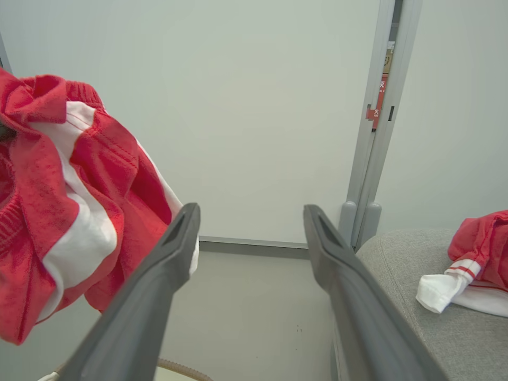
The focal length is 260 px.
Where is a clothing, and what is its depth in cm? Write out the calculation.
Position in the image: (48, 232)
Edges: (15, 343), (97, 94)
Span in the image = sqrt((97 - 15)^2 + (343 - 94)^2) = 262 px
Physical span: about 16.3 cm
Distance = focal length * physical span / span in the image = 260 * 16.3 / 262 = 16.2 cm
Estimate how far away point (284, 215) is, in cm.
78.8
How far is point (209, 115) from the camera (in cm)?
69.1
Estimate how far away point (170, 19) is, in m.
0.603
